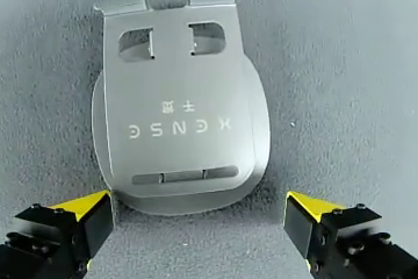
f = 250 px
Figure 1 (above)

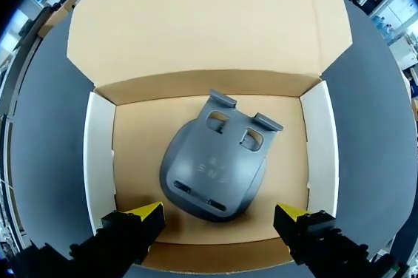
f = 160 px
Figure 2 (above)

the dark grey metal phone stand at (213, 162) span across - 7.9cm
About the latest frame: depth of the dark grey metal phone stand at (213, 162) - 11.0cm
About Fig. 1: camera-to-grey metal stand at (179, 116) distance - 9.5cm
